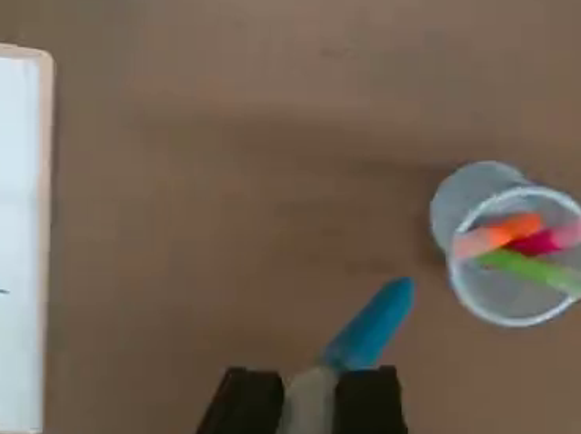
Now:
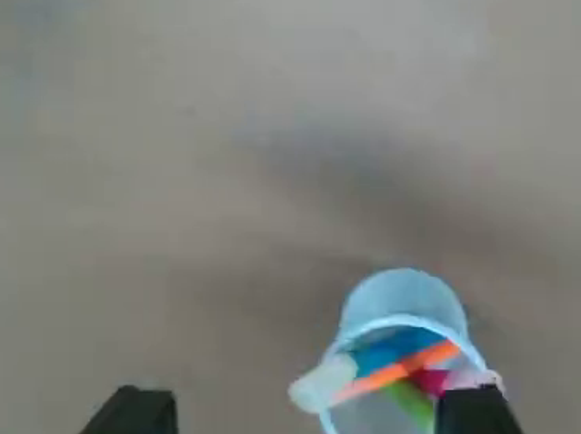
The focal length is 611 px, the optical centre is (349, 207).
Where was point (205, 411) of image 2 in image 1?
[322, 326]
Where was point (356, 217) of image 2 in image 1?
[429, 125]
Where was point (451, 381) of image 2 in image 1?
[558, 235]
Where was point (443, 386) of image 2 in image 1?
[550, 242]
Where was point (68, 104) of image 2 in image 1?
[147, 74]
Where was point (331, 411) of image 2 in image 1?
[463, 283]
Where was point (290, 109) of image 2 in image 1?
[354, 38]
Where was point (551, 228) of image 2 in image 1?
out of view
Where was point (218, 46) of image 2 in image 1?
out of view
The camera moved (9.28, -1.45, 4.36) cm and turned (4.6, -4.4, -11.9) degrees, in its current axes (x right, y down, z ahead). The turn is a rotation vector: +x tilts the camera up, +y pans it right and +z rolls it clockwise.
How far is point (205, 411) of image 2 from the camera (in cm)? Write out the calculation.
Same point in image 1: (322, 326)
Lens distortion: small
Corrected for the turn = (322, 326) rotated by (-4.6, 4.4, 11.9) degrees = (339, 374)
Shift in x = 339 - 205 = 134 px
Pixels from centre = 339 - 349 = -10 px
Depth = (focal length · move right - pixels from centre · move ahead) / shift = (611 · 9.28 - (-10) · 4.36) / 134 = (5670.08 - (-43.6)) / 134 = 5713.68 / 134 = 42.6 cm
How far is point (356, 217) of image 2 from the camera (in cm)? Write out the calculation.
Same point in image 1: (429, 125)
Lens distortion: small
Corrected for the turn = (429, 125) rotated by (-4.6, 4.4, 11.9) degrees = (487, 197)
Shift in x = 487 - 356 = 131 px
Pixels from centre = 487 - 349 = 138 px
Depth = (focal length · move right - pixels from centre · move ahead) / shift = (611 · 9.28 - 138 · 4.36) / 131 = (5670.08 - 601.68) / 131 = 5068.4 / 131 = 38.7 cm
